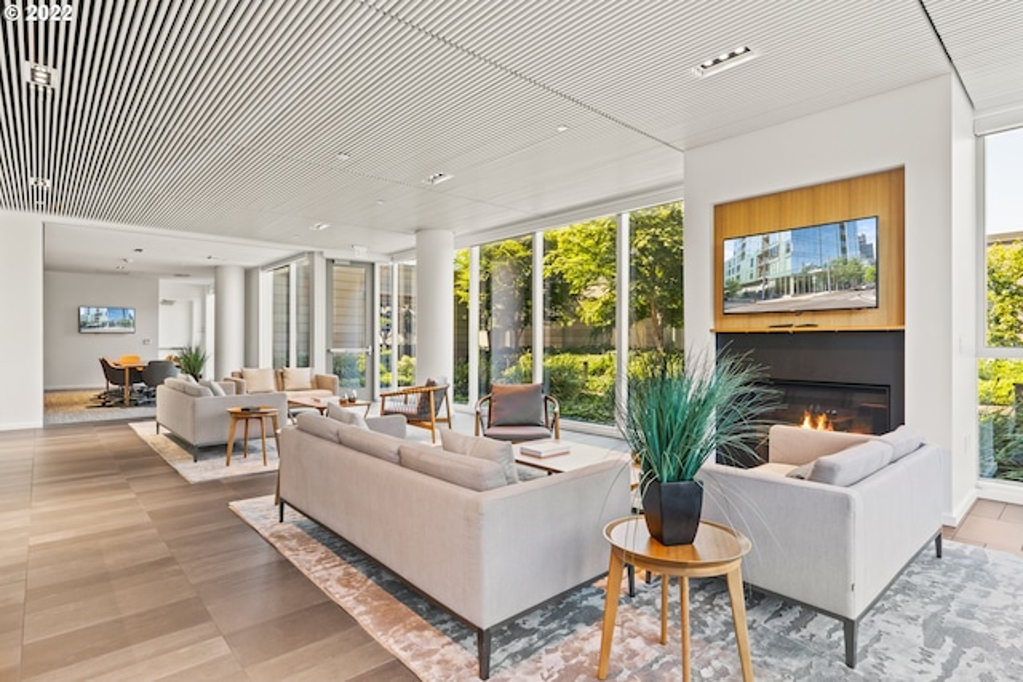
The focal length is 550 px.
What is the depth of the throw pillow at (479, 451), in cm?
252.1
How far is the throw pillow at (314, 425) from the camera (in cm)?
344.2
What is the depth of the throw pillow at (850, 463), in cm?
230.2
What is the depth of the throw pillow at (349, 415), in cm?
376.6
